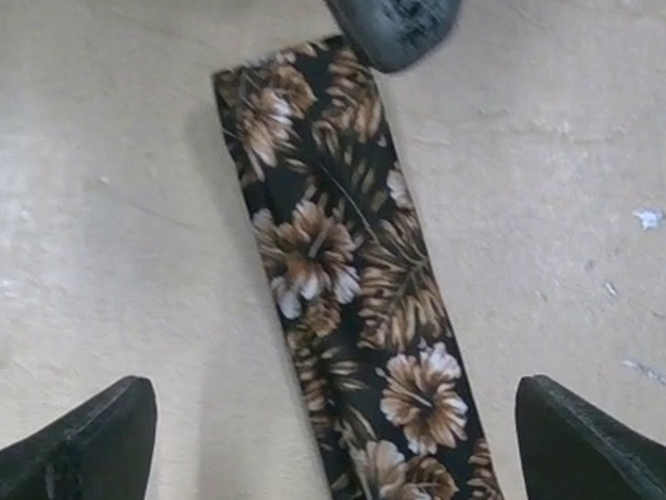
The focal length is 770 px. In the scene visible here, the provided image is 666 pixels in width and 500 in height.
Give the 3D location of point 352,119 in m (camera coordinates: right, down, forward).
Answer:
(0.005, -0.031, 0.185)

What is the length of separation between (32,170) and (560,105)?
139 mm

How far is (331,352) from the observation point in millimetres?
174

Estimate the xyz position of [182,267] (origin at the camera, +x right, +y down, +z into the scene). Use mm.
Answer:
(-37, 5, 191)

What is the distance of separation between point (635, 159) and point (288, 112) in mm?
96

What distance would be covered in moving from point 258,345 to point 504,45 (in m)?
0.105

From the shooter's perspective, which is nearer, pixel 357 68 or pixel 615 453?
pixel 615 453

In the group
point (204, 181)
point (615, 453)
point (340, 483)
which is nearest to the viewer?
point (615, 453)

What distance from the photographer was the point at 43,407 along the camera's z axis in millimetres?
180

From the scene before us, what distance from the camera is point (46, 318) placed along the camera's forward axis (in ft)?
0.607

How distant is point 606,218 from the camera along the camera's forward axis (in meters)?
0.203

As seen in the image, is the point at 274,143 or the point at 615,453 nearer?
the point at 615,453

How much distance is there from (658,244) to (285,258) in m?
0.100

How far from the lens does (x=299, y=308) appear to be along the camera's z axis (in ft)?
0.589

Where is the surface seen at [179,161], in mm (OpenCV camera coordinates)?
(-39, -22, 197)

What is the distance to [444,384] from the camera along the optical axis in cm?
17.8

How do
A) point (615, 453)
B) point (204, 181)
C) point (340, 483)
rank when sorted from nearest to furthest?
point (615, 453)
point (340, 483)
point (204, 181)

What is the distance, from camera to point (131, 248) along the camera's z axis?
19.1cm

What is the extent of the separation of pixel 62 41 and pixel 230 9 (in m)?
0.044

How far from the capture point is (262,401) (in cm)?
18.4

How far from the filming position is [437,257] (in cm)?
19.6

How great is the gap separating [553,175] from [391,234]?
5.2 centimetres

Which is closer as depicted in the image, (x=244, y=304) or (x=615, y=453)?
(x=615, y=453)
